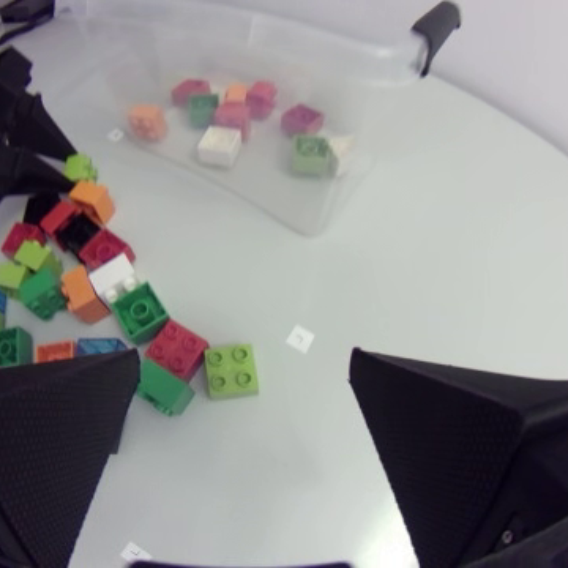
(1) Which direction, left or right, would a camera pan that heads away from the container at (163, 41)?
Solution: right
(2) If the image were mirrored left to right before planning, on which side, right or left, would the container at (163, 41) appear?
Solution: right
